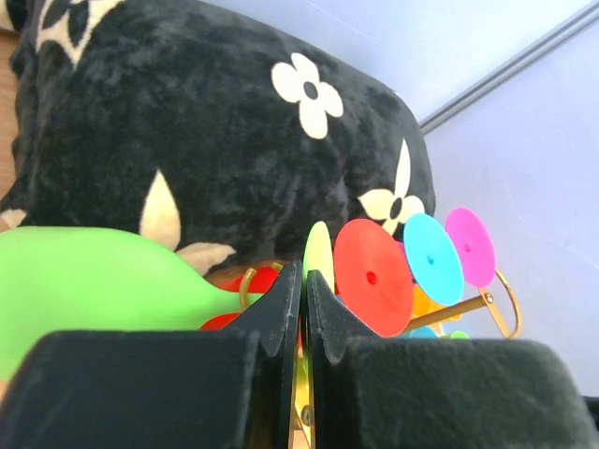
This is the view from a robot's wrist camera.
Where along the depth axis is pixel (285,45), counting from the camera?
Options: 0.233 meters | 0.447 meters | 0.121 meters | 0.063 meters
0.447 meters
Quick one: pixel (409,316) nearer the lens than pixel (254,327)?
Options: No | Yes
No
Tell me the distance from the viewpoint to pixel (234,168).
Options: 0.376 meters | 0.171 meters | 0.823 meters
0.376 meters
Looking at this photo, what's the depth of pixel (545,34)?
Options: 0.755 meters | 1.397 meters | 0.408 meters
0.755 meters
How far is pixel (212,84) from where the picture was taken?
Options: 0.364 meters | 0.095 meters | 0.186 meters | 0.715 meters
0.364 meters
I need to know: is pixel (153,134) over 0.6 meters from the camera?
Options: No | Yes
No
